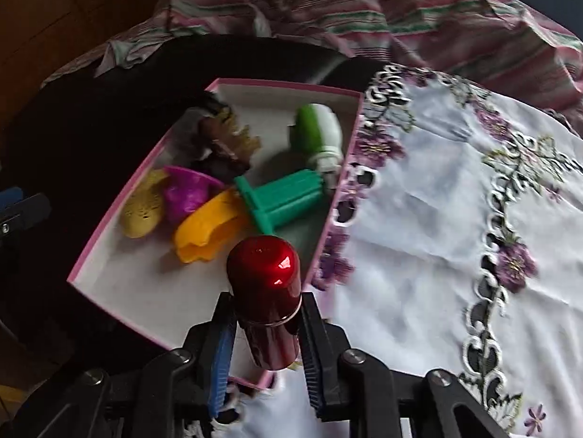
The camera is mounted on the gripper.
the purple cup near 187,190 z distance from camera ... 0.236 m
straight-line distance the purple cup near 187,190 to the pink-rimmed shallow box near 114,210 ... 0.080 m
the red metallic cylinder near 265,285 compared to the white embroidered tablecloth near 486,223, nearer ... The red metallic cylinder
required jaw opening for the red metallic cylinder near 265,285 ... 0.025 m
